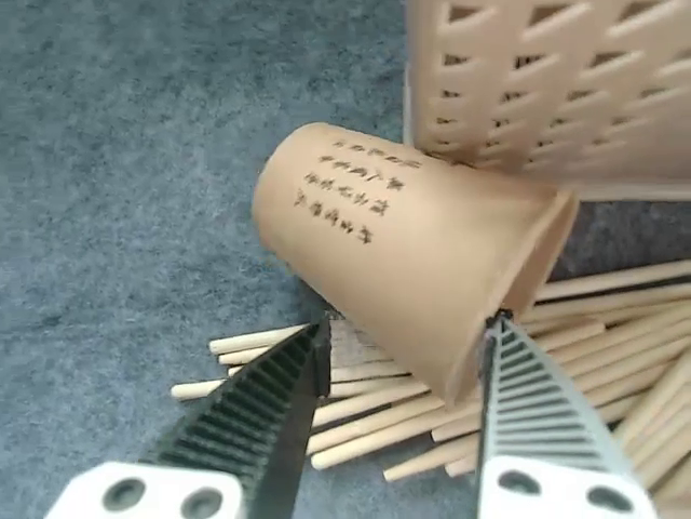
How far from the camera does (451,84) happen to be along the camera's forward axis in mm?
119

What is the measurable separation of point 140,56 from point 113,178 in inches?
2.43

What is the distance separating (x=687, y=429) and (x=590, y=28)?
137 mm

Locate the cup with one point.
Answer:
[410,249]

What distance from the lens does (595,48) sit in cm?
10.1

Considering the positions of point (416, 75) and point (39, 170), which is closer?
point (416, 75)

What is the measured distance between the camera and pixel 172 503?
0.234 ft

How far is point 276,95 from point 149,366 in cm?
13.0

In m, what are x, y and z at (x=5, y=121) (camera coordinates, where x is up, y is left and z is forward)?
(0.067, 0.166, 0.239)

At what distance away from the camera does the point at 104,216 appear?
22.2 centimetres

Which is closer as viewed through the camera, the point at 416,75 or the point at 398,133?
the point at 416,75

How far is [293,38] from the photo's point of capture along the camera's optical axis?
0.742 feet

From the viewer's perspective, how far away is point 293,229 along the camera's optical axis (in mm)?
160

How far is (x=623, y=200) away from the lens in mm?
191

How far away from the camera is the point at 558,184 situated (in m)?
0.185

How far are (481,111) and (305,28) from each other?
0.129 meters

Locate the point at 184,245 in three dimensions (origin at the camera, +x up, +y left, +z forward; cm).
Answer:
(0.5, 7.0, 21.4)

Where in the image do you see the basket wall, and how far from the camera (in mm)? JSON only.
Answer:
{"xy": [561, 97], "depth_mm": 121}

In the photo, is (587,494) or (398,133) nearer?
(587,494)
